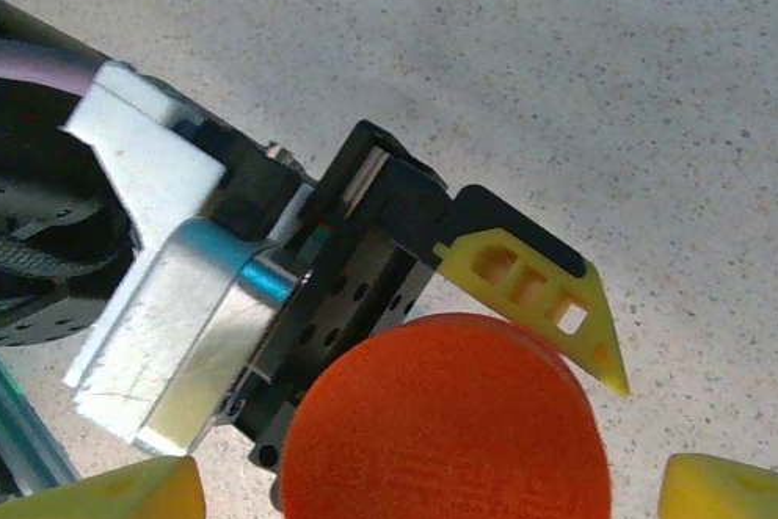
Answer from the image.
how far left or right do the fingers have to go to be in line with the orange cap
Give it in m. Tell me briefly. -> About 0.002 meters to the right.
